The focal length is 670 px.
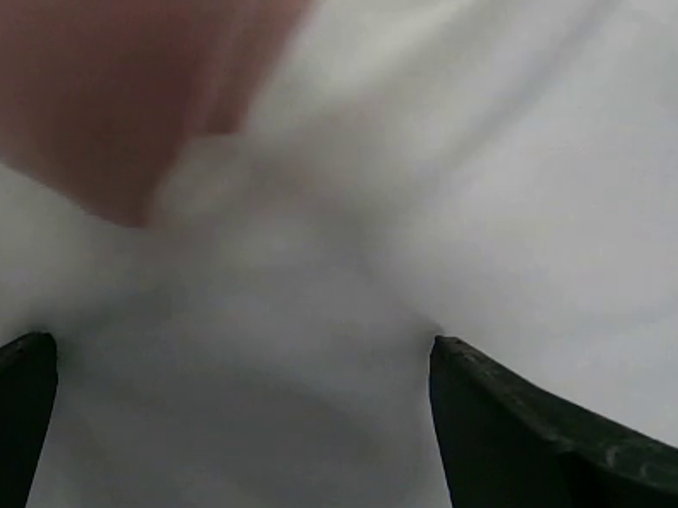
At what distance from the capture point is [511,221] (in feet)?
0.517

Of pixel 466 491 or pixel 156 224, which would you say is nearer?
pixel 466 491

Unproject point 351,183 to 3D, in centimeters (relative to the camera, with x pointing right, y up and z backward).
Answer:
(0.3, 1.5, -14.9)

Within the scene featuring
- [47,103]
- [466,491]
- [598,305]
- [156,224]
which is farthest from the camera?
[598,305]

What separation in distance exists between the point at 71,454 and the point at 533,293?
4.54 inches

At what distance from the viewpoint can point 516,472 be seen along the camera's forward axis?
0.100 metres

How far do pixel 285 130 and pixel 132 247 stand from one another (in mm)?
42

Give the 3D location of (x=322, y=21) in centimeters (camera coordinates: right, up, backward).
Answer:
(-0.4, 4.8, -14.1)

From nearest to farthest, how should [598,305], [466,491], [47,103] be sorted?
[47,103], [466,491], [598,305]

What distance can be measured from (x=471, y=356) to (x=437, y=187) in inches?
1.64

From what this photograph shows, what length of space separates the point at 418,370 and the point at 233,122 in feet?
0.236

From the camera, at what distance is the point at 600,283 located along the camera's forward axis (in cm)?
16.5

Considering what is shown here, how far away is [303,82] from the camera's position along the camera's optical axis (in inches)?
5.63

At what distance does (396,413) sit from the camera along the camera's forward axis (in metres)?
0.163

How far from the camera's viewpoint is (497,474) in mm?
107

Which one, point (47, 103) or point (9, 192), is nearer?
point (47, 103)

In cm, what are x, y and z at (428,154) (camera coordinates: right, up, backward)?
(1.9, 2.2, -15.1)

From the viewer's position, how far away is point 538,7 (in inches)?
5.84

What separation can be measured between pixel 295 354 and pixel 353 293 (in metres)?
0.020

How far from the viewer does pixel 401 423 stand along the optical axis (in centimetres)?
16.4

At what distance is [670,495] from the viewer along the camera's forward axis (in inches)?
2.52

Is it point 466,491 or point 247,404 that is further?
point 247,404

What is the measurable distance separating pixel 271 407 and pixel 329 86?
7.5 centimetres
